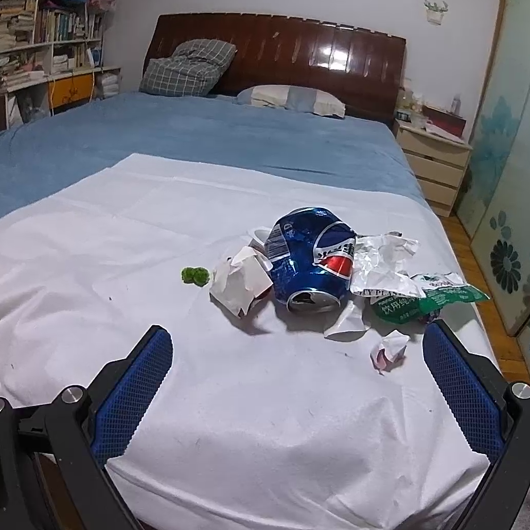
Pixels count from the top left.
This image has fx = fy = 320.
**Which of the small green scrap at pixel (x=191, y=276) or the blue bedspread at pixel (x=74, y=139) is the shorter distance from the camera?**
The small green scrap.

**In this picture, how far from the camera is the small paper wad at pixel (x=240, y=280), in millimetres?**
312 millimetres.

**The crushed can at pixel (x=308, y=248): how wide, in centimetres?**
9 centimetres.

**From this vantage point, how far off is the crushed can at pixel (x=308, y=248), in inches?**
13 inches.

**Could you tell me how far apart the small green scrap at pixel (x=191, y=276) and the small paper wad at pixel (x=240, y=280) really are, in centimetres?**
9 centimetres.

